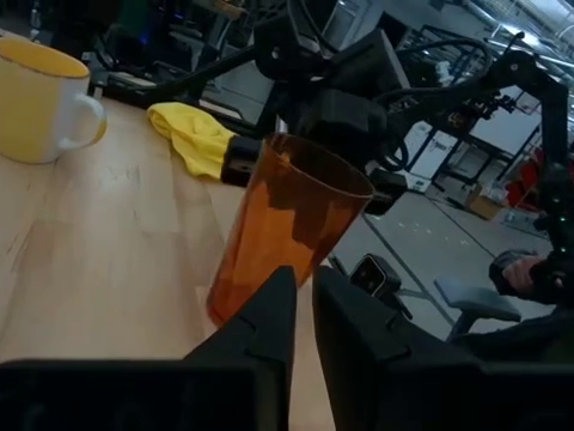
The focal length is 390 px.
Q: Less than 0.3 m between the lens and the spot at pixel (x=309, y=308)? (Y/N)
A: N
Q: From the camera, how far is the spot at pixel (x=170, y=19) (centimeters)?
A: Close to 259.2 cm.
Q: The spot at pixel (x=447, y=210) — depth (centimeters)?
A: It's 413.3 cm away.
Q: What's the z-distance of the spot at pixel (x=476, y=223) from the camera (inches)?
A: Approximately 167.7 in.
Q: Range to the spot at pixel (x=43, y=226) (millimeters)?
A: The spot at pixel (x=43, y=226) sits about 328 mm away.
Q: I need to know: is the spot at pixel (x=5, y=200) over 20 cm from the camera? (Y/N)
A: Y
